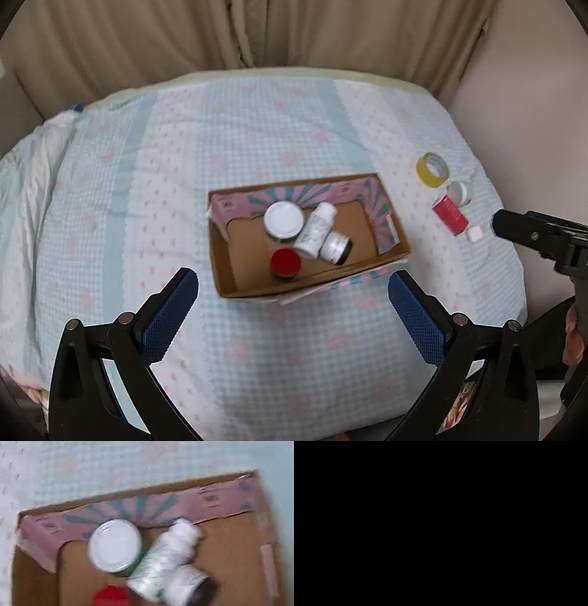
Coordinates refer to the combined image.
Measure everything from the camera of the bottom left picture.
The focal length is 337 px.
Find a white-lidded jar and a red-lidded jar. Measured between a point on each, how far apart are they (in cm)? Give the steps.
White-lidded jar: at (114, 546), depth ≈ 41.8 cm
Red-lidded jar: at (111, 605), depth ≈ 39.9 cm
Offset in the image plane ≈ 7.3 cm
Depth offset = 41.8 - 39.9 = 1.9 cm
Distance = √(offset in the image plane² + depth offset²) = √(7.3² + 1.9²) = 7.5 cm
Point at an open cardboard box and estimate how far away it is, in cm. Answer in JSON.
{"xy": [34, 595], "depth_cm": 40.5}
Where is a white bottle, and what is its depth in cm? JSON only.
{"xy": [164, 562], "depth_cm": 40.5}
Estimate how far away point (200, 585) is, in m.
0.379
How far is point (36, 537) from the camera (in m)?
0.434
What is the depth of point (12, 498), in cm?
55.7
